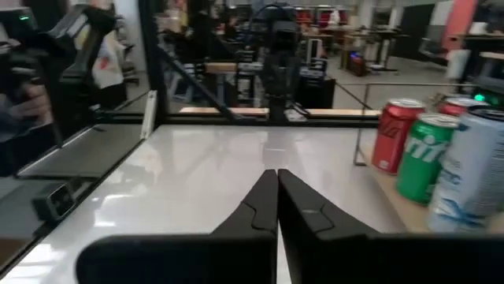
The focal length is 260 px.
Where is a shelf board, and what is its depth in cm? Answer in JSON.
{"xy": [412, 212], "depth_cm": 35.0}
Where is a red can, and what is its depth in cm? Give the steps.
Position in the image: (403, 109)
Opposite edges: (378, 167), (409, 98)
Size in pixels = √((409 − 378)² + (167 − 98)²) = 76 px
Actual size ≈ 12.8 cm
Distance from the camera = focal length × actual size / size in pixels = 260 × 12.8 / 76 = 43.8 cm
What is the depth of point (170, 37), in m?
2.261
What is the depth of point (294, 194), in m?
0.082
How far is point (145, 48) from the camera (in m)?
0.715
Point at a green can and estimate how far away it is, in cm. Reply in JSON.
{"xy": [431, 131], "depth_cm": 32.8}
